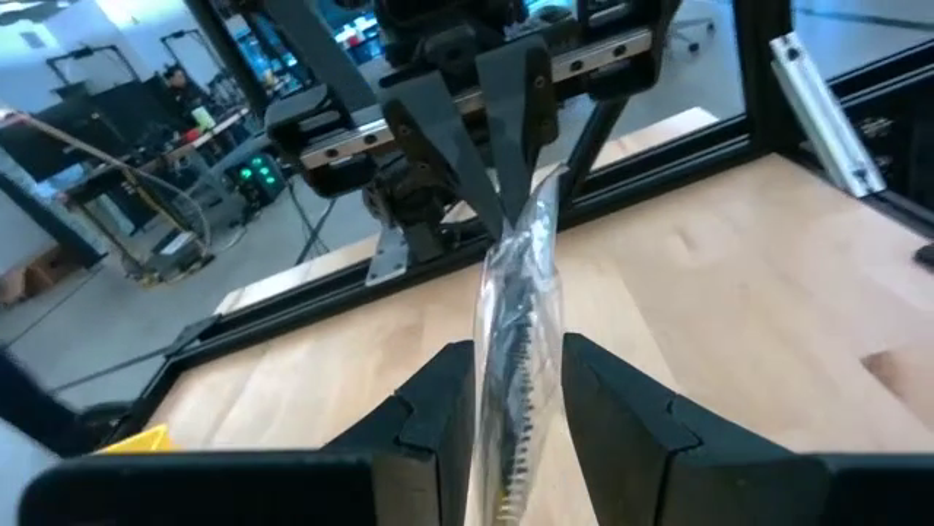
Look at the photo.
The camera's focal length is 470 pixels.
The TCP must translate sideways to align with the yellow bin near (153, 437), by 27.5 cm left.
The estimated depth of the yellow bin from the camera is 39.0 cm.
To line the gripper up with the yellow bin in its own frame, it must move 21.0 cm down.
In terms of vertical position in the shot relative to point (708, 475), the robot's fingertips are further up.
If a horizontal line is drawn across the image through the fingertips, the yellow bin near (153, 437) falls below it.
